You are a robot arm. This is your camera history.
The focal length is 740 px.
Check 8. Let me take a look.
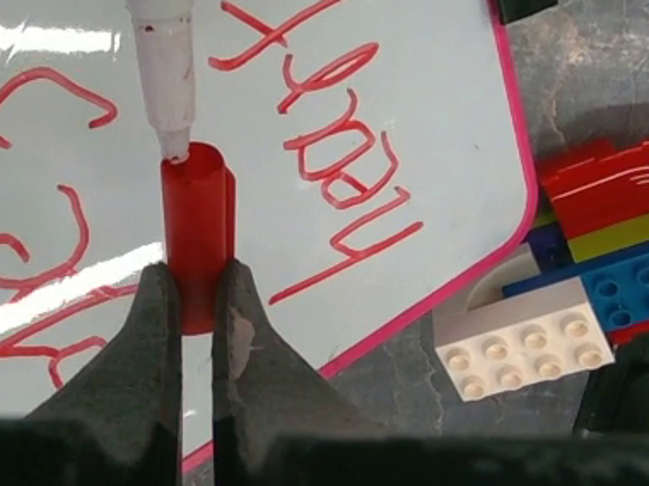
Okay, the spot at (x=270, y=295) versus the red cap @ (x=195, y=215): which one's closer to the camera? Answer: The red cap @ (x=195, y=215)
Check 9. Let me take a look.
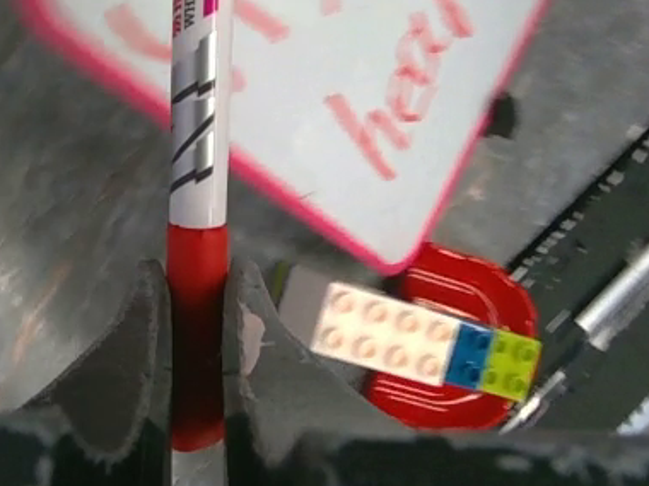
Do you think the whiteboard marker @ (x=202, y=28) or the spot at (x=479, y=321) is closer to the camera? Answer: The whiteboard marker @ (x=202, y=28)
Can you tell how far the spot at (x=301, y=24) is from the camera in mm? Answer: 250 millimetres
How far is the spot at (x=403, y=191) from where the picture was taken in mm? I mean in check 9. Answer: 359 millimetres
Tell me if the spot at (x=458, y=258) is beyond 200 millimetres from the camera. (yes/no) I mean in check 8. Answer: Yes
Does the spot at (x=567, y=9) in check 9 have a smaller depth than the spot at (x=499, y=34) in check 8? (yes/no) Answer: No
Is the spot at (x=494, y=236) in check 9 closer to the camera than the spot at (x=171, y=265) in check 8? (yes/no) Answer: No
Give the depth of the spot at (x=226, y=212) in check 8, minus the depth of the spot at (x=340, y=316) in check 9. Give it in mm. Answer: -199 millimetres
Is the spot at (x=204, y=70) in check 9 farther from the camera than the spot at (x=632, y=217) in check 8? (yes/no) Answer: No
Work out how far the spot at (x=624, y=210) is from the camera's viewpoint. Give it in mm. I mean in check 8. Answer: 343 millimetres
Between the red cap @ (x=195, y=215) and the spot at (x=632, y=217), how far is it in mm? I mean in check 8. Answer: 263 millimetres
